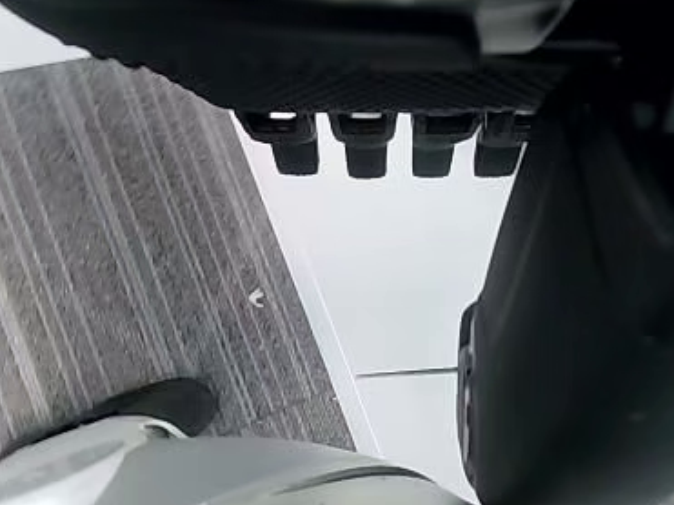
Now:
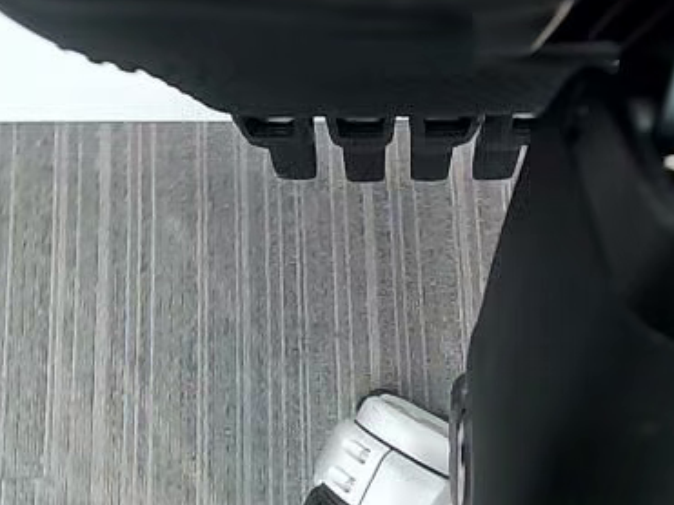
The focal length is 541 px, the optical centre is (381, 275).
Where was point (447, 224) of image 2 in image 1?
[78, 187]
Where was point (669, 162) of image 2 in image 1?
moved
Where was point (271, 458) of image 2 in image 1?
out of view
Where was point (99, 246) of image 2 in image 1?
out of view
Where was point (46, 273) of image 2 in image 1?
out of view
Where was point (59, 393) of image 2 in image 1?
out of view
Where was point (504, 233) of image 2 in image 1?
on the gripper
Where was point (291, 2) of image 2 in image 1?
on the gripper
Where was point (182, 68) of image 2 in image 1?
on the gripper
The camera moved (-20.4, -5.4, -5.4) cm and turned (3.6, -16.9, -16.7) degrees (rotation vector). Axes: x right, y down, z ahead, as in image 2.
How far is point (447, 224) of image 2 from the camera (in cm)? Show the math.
Match in image 1: (78, 187)
Lens distortion: small
With the camera's turn undone = (78, 187) rotated by (-3.6, 16.9, 16.7) degrees = (291, 176)
Parallax in x = 291 - 447 = -156 px
Pixels from centre = 291 - 381 = -90 px
Depth = (focal length * move right - pixels from centre * move ahead) / parallax = (541 * (-20.4) - (-90) * (-5.4)) / (-156) = (-11036.4 - 486) / (-156) = -11522.4 / (-156) = 73.9 cm
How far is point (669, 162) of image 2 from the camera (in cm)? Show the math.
Match in image 1: it moved, so can't triangulate
Estimated depth: about 5.2 cm
